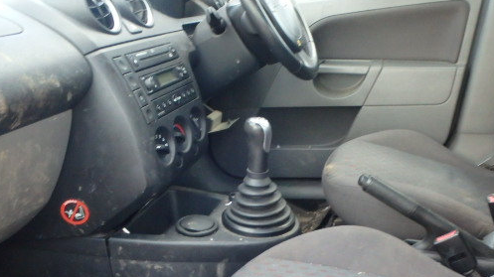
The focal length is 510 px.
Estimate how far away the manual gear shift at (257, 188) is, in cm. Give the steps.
Opposite edges: (248, 118), (281, 235)
True span ≈ 22.3 cm
Apparent span = √((281 − 248)² + (235 − 118)²) = 122 px
Distance from the camera = focal length × true span ÷ apparent span = 510 × 22.3 ÷ 122 = 93.2 cm
